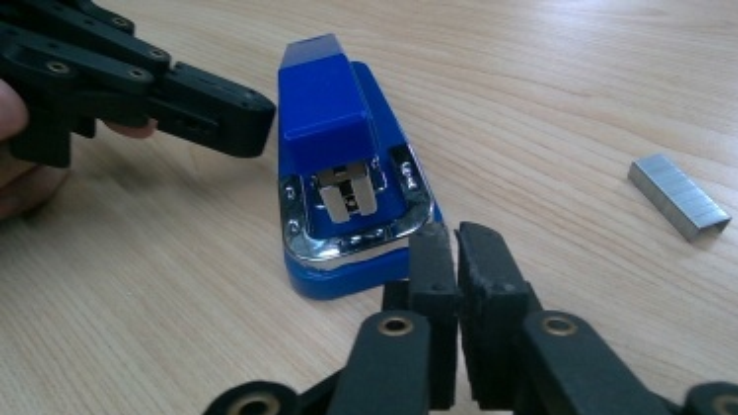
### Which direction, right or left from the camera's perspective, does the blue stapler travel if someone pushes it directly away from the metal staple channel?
left

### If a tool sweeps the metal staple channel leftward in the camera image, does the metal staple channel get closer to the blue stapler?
yes

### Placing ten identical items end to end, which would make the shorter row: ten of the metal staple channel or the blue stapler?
the metal staple channel

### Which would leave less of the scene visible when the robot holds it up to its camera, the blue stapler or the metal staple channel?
the blue stapler

